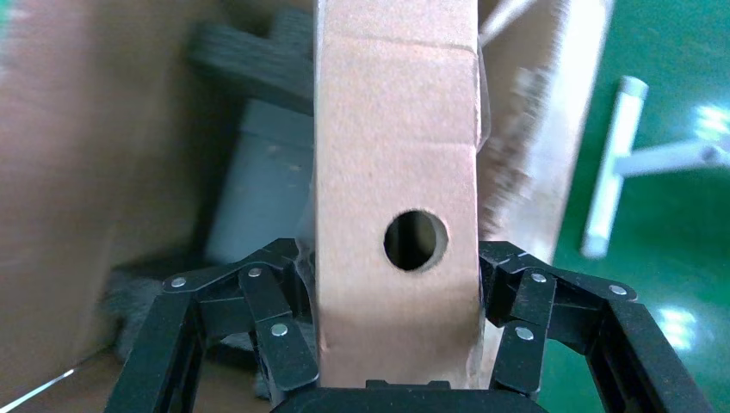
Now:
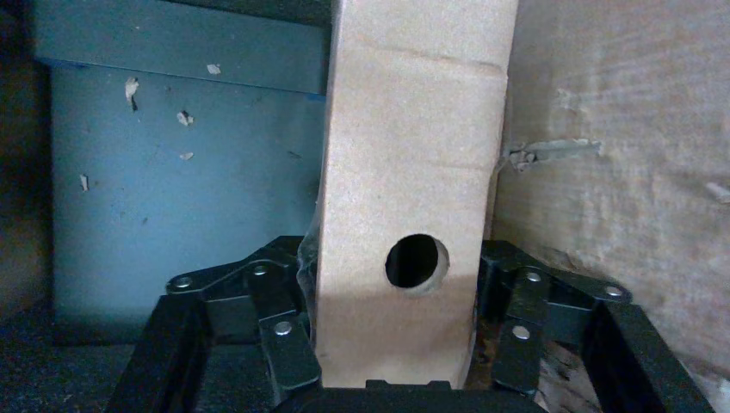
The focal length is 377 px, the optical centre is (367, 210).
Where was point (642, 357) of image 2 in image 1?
on the gripper
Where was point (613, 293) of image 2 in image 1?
on the gripper
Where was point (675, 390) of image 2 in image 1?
on the gripper
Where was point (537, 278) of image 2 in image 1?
on the gripper
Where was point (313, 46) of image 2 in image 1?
hidden
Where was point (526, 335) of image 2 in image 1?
on the gripper
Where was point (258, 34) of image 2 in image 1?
hidden
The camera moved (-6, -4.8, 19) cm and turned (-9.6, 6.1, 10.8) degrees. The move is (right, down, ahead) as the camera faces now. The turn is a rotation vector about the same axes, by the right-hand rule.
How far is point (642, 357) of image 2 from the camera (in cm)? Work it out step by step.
In image 1: it moves with the camera, so can't triangulate
Depth ≈ 8.4 cm
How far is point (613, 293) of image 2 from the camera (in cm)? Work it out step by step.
In image 1: it moves with the camera, so can't triangulate
Depth ≈ 10.5 cm
